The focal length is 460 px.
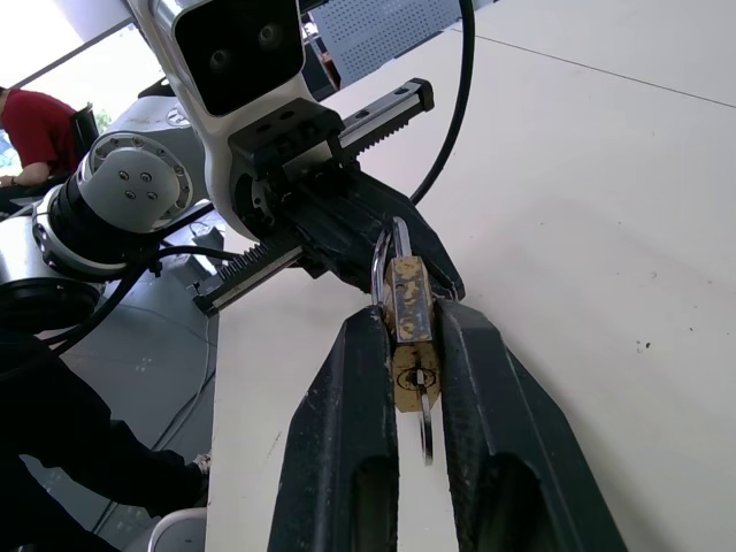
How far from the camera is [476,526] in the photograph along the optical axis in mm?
66

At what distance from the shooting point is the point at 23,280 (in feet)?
0.84

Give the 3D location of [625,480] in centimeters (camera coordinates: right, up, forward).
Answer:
(9.4, -7.3, 16.0)

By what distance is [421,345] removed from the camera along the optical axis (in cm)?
8.4

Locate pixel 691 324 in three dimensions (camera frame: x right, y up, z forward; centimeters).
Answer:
(13.8, -2.0, 18.7)

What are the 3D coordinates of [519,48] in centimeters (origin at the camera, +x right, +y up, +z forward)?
(16.1, 23.3, 45.9)

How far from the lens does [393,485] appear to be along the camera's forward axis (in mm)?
63

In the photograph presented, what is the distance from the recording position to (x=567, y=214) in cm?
26.3

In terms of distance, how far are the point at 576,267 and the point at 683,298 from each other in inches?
1.97

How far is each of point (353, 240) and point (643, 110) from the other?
26.6 centimetres

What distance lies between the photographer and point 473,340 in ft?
0.24

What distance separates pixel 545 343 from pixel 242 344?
200 mm

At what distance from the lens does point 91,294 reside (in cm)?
28.1

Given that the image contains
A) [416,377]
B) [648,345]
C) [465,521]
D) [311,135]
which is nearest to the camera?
[465,521]

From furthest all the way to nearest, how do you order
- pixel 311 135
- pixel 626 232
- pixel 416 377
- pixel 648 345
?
1. pixel 626 232
2. pixel 648 345
3. pixel 311 135
4. pixel 416 377

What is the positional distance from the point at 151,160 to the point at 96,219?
52 millimetres

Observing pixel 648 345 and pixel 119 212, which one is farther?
pixel 119 212

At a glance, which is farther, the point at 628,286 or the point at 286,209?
the point at 628,286

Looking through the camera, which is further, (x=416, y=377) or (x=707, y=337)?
(x=707, y=337)

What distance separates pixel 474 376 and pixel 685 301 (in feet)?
0.58

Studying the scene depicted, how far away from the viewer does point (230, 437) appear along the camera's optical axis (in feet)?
0.87

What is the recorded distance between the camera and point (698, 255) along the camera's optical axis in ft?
0.68

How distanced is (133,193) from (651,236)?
26.9cm
